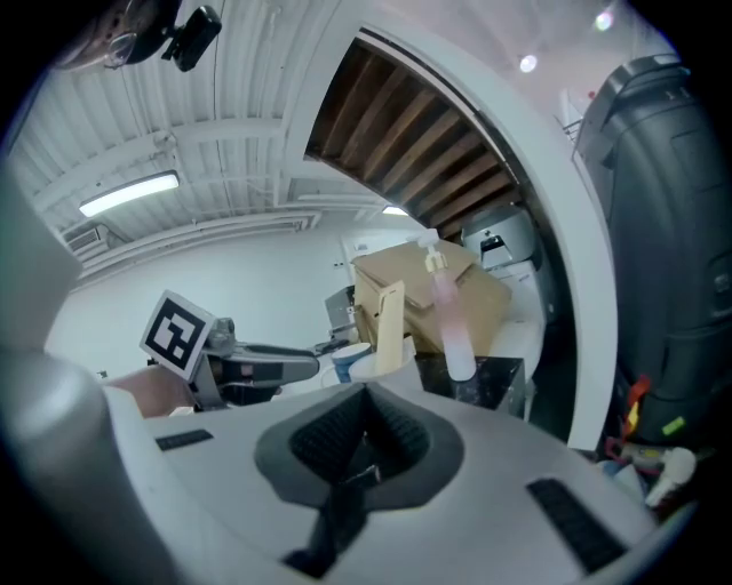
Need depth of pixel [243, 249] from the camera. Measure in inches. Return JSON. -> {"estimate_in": 85.9}
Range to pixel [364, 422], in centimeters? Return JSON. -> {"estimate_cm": 9.7}
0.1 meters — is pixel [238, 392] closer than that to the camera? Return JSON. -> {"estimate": false}
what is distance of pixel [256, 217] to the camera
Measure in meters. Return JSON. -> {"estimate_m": 1.974}
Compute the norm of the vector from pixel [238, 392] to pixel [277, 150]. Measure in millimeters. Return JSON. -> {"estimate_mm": 1994}
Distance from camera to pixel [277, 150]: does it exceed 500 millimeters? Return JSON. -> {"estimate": true}
